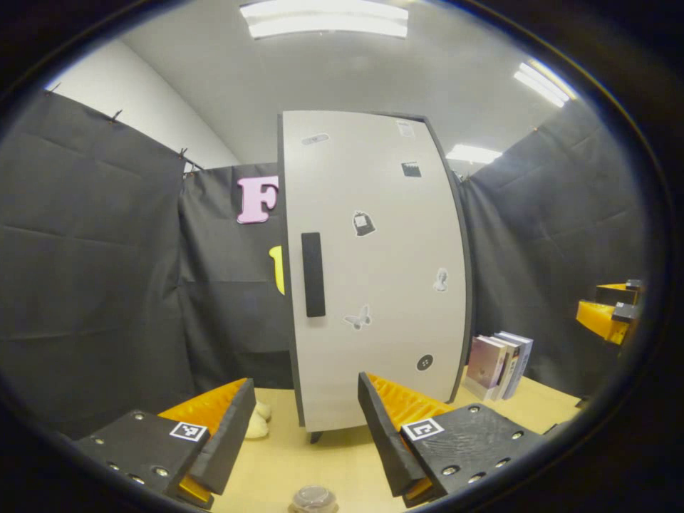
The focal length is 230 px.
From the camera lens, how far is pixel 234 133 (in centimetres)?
263.0

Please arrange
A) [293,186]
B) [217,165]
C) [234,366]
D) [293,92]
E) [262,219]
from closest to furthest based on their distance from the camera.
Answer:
1. [293,186]
2. [234,366]
3. [262,219]
4. [293,92]
5. [217,165]

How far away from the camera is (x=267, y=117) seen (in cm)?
244.0

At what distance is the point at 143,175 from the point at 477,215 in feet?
6.968

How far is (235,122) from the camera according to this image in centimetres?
242.1

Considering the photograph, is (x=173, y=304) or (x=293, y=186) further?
(x=173, y=304)

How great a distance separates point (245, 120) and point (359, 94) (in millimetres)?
1597

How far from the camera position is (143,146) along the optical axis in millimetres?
834

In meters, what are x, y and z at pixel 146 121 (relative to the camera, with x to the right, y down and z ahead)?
(-1.666, -1.444, 1.113)

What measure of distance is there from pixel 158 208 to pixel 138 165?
1.128 feet

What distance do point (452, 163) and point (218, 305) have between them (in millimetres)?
3110

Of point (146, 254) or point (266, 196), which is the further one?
point (266, 196)

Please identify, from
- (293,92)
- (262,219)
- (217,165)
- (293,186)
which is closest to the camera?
(293,186)

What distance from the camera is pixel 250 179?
4.730ft

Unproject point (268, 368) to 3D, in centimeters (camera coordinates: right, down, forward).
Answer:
(-38.3, 71.7, 109.1)

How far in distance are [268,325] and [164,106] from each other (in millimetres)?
2679

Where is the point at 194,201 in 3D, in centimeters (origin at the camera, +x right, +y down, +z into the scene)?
(-97.8, -43.8, 126.6)

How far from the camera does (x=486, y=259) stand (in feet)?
4.002

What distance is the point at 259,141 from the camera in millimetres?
2907

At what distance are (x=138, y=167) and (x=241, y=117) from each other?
7.251 ft

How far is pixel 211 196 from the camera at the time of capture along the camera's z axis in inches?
51.69

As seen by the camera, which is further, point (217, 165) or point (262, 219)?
point (217, 165)

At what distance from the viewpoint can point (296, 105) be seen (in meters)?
2.297
